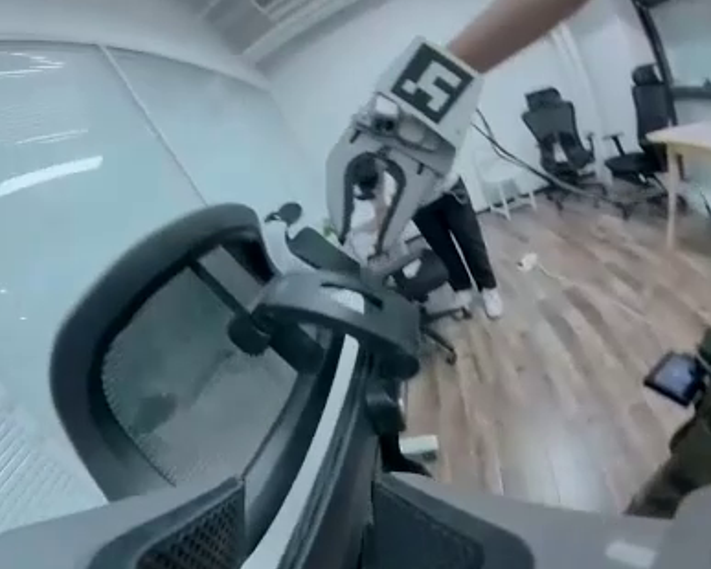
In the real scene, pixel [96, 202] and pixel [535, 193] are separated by 3897 mm, point to point.
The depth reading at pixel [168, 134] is 1077 mm.
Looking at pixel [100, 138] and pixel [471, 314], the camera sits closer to pixel [100, 138].
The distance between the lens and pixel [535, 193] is 3109 mm.
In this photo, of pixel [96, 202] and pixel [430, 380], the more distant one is pixel [430, 380].
